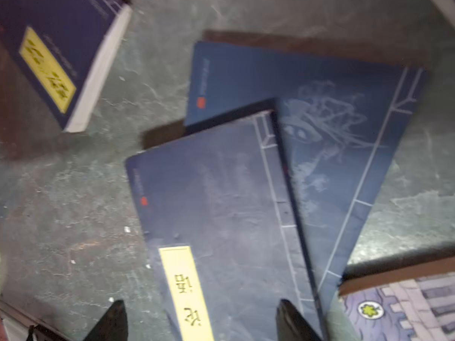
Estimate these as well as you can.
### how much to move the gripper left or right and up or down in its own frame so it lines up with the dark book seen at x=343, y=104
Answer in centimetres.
To line the gripper up with the dark book seen at x=343, y=104 in its own frame, it should move 8.2 centimetres right and 5.7 centimetres up.

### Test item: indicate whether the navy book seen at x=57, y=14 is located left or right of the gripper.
Looks like left.

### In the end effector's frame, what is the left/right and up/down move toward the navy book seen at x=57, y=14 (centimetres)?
In the end effector's frame, pointing the fingers straight at the navy book seen at x=57, y=14 calls for a shift of 13.9 centimetres left and 10.8 centimetres up.

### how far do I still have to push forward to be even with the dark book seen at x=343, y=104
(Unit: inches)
Around 3.3 inches forward.

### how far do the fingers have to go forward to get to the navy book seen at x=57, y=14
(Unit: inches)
8.7 inches forward.

